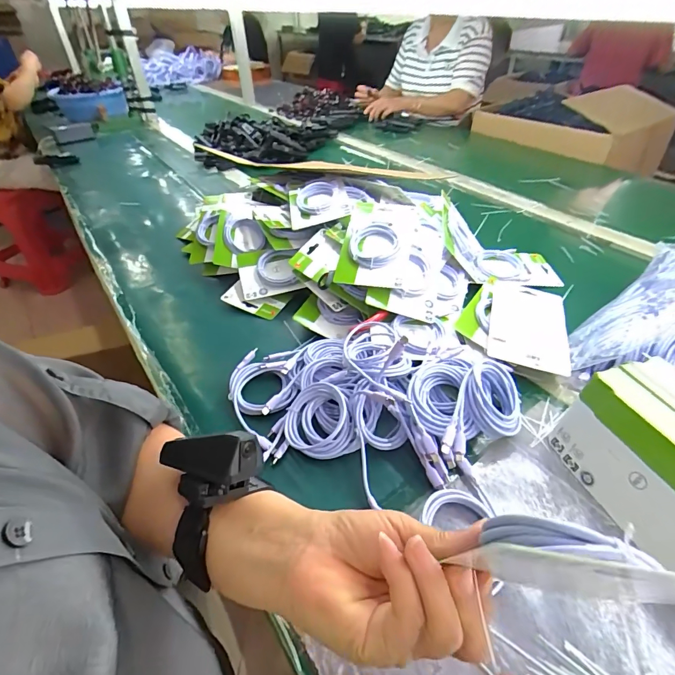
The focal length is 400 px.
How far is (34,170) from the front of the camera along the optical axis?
5.679 ft

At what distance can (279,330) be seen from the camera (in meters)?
0.629

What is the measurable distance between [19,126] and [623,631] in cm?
242.7

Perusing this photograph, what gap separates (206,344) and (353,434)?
0.300 meters

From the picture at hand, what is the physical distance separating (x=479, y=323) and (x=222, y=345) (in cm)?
38.4

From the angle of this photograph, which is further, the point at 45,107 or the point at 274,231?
the point at 45,107

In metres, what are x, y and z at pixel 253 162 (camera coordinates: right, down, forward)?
(-0.244, -0.507, 1.174)

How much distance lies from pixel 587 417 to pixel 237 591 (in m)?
0.353

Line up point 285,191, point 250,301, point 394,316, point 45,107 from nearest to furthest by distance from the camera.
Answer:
1. point 394,316
2. point 250,301
3. point 285,191
4. point 45,107

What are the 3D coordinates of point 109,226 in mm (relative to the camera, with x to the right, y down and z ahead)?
(-549, -269, 976)

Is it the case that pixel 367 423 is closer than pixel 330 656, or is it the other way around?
pixel 330 656

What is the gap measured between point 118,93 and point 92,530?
1.874m

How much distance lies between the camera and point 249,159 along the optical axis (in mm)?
1179

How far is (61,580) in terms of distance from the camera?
18.3 centimetres

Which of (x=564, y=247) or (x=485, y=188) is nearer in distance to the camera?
(x=564, y=247)

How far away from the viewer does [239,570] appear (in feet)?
0.777

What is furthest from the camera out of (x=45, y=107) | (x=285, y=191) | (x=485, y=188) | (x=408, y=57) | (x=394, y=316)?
(x=45, y=107)

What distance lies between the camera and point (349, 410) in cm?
45.3

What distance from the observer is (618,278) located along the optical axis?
0.731 meters

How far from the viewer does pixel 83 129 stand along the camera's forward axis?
157.2cm

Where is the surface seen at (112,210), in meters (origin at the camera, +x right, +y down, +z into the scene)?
(-0.562, -0.317, 1.010)

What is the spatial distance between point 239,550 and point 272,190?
68.4 centimetres

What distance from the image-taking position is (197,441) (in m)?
0.271
